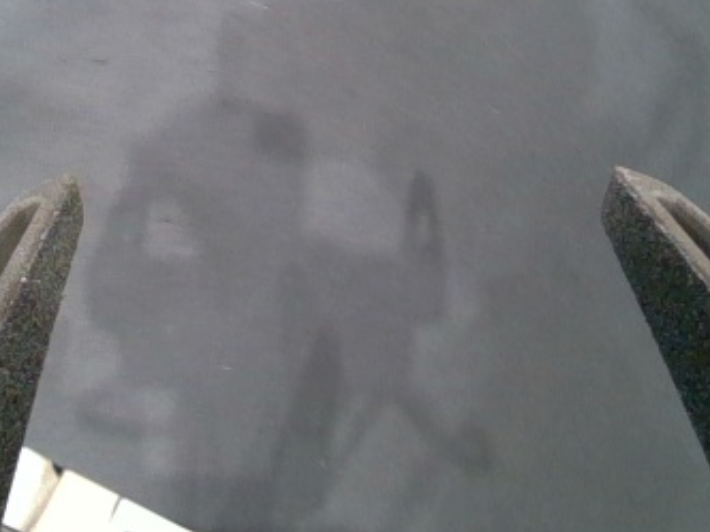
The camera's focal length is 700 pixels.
Euclidean the surface at <462, 526>–the surface at <670, 289>:
20.4 cm
the surface at <448, 129> camera depth:
25.0 cm
closer one (the surface at <73, 240>, the surface at <527, 182>):
the surface at <73, 240>
the surface at <255, 195> farther than the surface at <670, 289> by:
13.5 cm
